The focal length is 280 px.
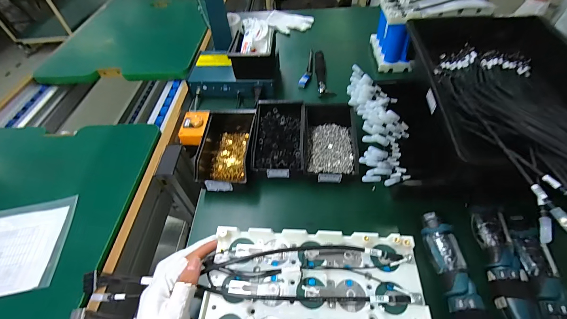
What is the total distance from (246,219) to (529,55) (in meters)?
0.704

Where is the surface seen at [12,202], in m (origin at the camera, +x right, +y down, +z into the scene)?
(-0.702, 0.112, 0.703)

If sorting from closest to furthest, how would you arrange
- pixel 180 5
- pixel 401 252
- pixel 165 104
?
pixel 401 252, pixel 165 104, pixel 180 5

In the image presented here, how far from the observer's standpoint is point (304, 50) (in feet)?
3.046

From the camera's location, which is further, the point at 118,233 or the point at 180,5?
the point at 180,5

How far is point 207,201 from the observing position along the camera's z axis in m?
0.545

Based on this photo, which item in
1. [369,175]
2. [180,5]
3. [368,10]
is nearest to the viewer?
[369,175]

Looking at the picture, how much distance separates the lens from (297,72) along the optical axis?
2.759 feet

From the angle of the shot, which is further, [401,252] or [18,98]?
[18,98]

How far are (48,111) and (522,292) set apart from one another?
114.6 centimetres

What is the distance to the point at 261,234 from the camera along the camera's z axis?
1.119 ft

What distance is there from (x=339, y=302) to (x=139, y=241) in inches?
15.50

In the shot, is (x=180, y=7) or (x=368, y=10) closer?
(x=368, y=10)

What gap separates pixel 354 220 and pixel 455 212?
0.577ft

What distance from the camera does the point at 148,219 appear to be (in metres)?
0.542

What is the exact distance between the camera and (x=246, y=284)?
0.311m

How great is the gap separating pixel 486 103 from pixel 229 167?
49.3cm

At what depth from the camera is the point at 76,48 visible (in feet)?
3.115

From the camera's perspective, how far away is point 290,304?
29.8 cm

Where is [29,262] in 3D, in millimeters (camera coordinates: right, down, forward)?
(-422, 171, 452)

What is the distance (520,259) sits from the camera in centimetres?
42.4

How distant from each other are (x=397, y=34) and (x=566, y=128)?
0.452m

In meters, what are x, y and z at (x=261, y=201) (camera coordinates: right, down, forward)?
(-0.044, 0.084, 0.551)
